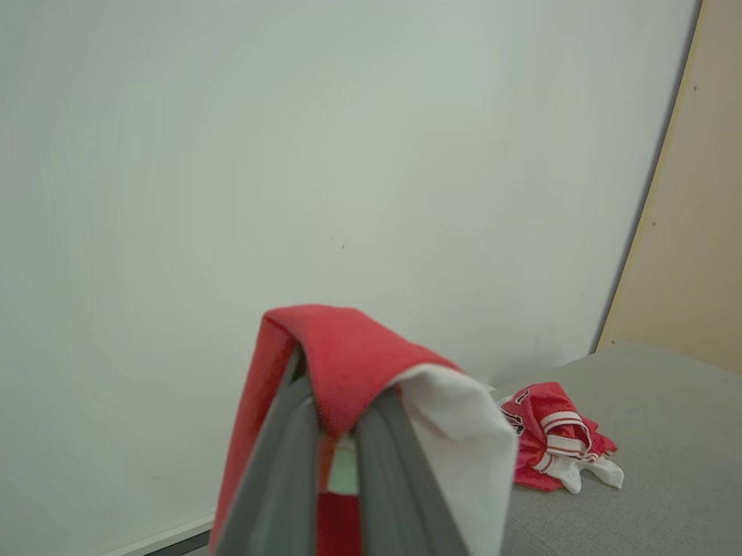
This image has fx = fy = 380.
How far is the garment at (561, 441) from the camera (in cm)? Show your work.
Real size ≈ 14.8 cm
Edge pixels: (550, 382), (571, 492)
Size in the image = √((571 − 550)² + (492 − 382)²) = 112 px
Depth = focal length × real size / size in the image = 380 × 14.8 / 112 = 50.2 cm
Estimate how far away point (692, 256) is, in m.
1.276
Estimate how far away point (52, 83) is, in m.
0.419
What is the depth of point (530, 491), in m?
0.511
